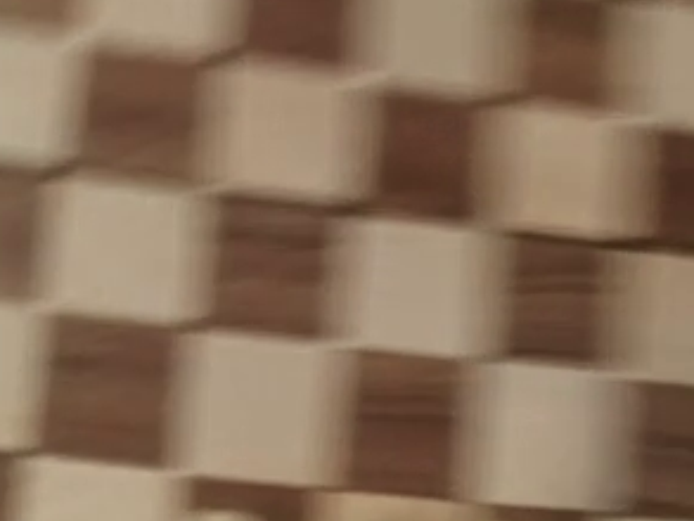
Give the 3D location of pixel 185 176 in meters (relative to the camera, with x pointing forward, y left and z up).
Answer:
(0.254, 0.034, 0.018)

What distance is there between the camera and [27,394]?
0.797 ft

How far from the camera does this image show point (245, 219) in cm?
25.5

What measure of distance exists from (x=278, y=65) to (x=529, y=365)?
0.085 metres

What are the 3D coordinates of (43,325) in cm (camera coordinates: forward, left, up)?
(24.5, 6.2, -1.4)

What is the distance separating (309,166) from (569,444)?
0.270ft

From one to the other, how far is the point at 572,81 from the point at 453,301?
58 millimetres

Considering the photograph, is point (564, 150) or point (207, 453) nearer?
point (207, 453)

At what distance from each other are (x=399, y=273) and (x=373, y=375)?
2.2 cm

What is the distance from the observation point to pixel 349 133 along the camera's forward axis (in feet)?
0.855

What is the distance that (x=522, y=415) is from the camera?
0.852ft

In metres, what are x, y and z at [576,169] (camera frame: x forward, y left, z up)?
(0.268, -0.051, 0.020)

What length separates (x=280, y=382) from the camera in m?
0.252

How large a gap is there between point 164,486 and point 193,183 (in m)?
0.064

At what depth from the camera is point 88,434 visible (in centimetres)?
24.4

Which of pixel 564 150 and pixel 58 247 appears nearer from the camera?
pixel 58 247

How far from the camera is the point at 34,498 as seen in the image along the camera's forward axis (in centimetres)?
24.1

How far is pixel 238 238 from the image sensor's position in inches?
9.99

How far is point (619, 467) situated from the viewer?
0.262 metres

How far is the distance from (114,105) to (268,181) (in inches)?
1.44
